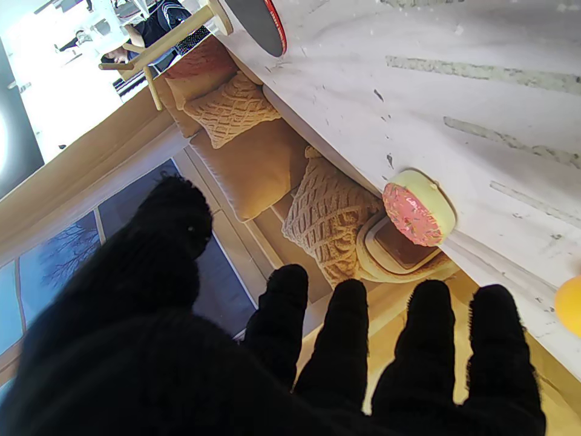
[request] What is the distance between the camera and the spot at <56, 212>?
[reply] About 86.5 cm.
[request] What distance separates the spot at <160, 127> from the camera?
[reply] About 89.7 cm.
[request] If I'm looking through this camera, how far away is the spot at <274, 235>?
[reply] About 61.0 cm.
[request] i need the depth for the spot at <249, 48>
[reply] About 55.4 cm.
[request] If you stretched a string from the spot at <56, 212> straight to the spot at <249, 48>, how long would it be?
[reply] About 66.4 cm.
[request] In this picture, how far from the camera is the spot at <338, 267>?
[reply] About 53.0 cm.
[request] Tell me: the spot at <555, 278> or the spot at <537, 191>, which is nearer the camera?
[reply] The spot at <537, 191>.
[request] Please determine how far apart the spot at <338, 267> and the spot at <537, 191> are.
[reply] About 36.2 cm.
